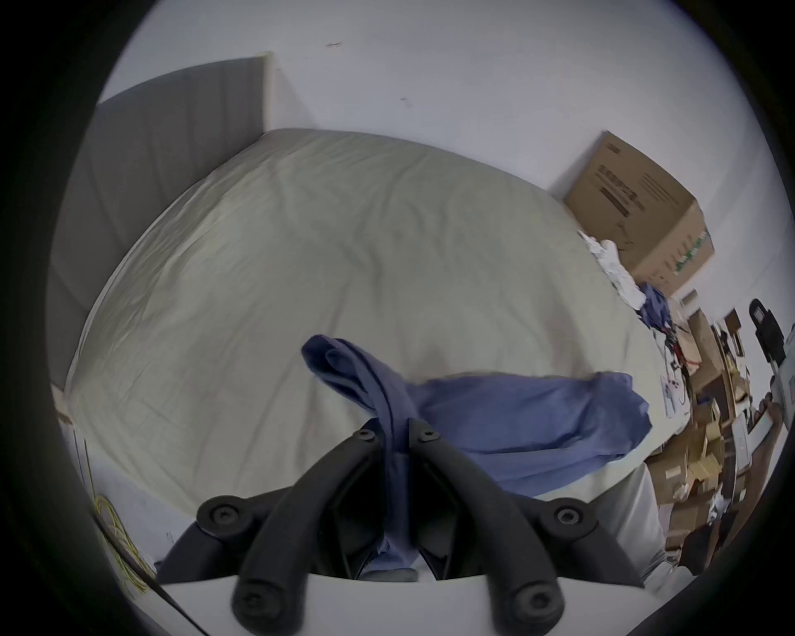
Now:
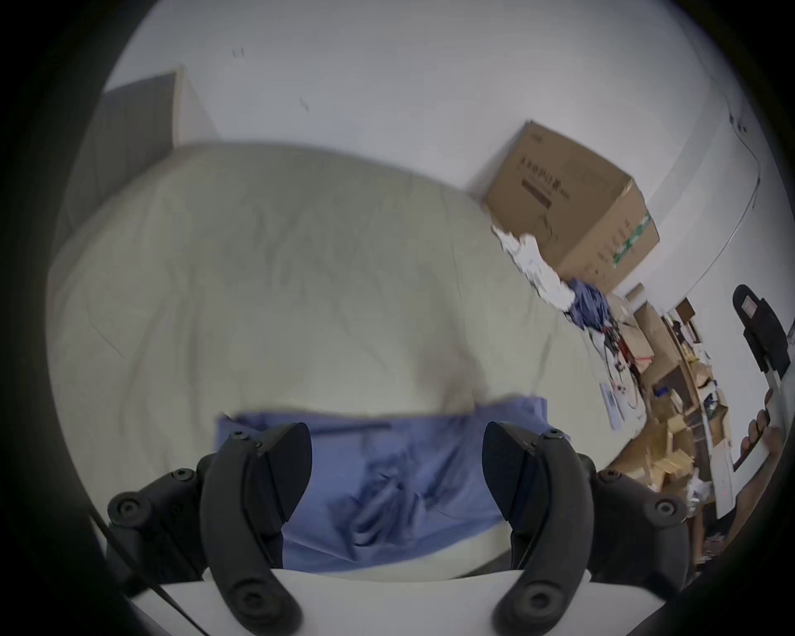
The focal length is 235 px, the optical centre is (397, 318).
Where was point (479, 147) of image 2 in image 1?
[562, 152]
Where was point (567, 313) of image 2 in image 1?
[638, 312]
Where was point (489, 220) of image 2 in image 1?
[574, 222]
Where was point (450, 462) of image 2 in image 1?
[586, 410]
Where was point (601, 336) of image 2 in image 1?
[662, 335]
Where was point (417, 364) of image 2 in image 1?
[557, 340]
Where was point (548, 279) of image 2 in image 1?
[625, 282]
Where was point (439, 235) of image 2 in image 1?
[546, 236]
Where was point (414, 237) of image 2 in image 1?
[531, 237]
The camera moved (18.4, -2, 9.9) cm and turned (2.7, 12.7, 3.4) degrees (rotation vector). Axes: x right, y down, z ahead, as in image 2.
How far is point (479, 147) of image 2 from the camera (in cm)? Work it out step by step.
In image 1: (562, 152)
Lens distortion: too large to triangulate
Estimated depth ≈ 84.4 cm
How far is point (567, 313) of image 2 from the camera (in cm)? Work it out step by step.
In image 1: (638, 312)
Lens distortion: too large to triangulate
Estimated depth ≈ 64.4 cm
